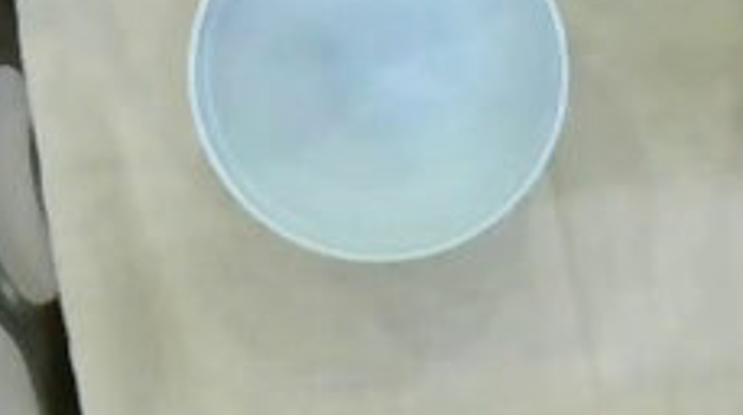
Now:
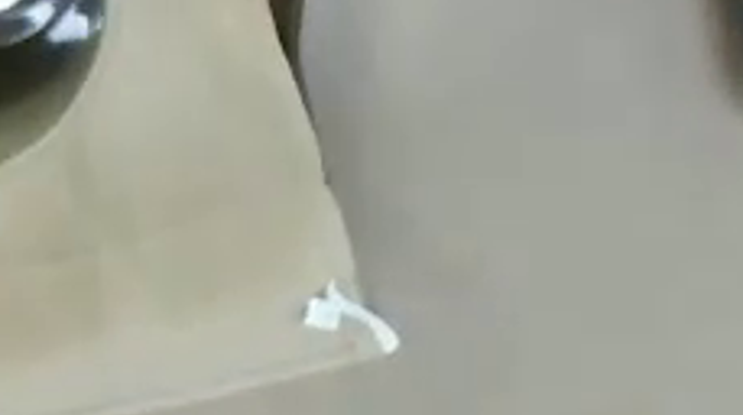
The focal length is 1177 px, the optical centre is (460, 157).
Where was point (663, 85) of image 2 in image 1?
out of view
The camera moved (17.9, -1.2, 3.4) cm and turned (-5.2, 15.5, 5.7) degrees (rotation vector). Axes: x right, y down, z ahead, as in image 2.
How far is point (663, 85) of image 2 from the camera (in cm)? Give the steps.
Match in image 1: out of view, so can't triangulate
Estimated depth ≈ 50.1 cm
